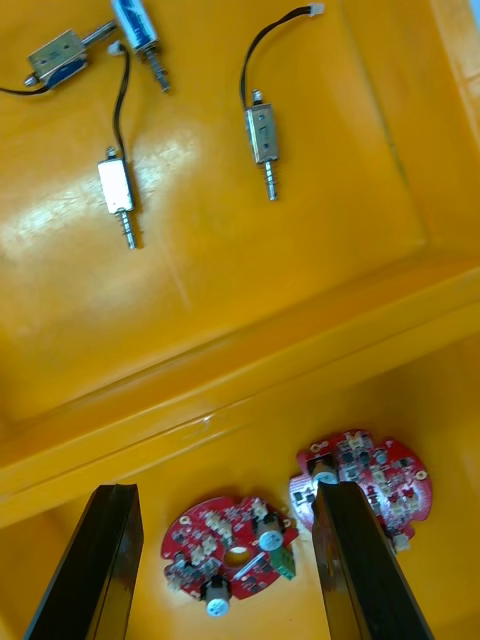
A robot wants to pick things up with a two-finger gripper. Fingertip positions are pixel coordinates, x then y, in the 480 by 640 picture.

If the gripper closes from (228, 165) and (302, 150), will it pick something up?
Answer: Yes

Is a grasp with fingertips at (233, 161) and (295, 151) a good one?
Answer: Yes

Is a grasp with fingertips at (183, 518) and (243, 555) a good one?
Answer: No

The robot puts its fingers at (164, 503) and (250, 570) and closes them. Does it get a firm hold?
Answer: Yes

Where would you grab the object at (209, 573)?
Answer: [[164, 502], [257, 568]]

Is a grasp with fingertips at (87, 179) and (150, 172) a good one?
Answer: Yes

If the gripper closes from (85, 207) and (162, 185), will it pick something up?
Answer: Yes

